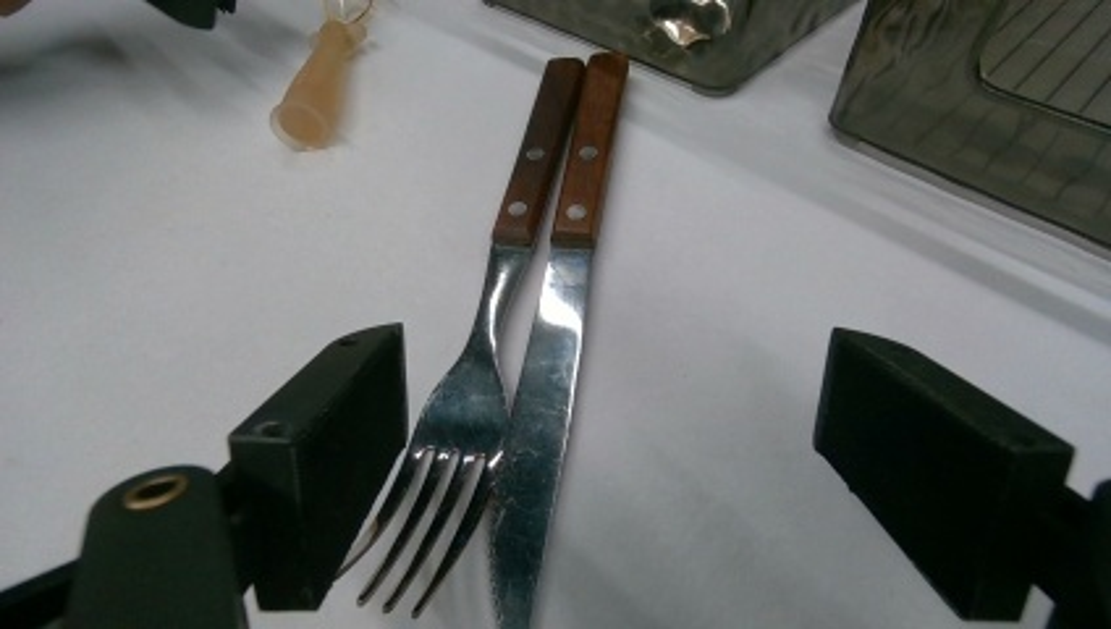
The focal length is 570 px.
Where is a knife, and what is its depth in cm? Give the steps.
Location: (533, 446)
Endpoints: (531, 336), (580, 345)
Size in pixels = √((580 - 531)² + (345 - 336)²) = 50 px
Real size ≈ 1.3 cm
Distance from the camera = focal length × real size / size in pixels = 570 × 1.3 / 50 = 14.8 cm
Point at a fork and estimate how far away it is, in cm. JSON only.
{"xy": [465, 415], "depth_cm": 14.1}
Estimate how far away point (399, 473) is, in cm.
13.5
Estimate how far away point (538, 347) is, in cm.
15.2
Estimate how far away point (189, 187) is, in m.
0.21
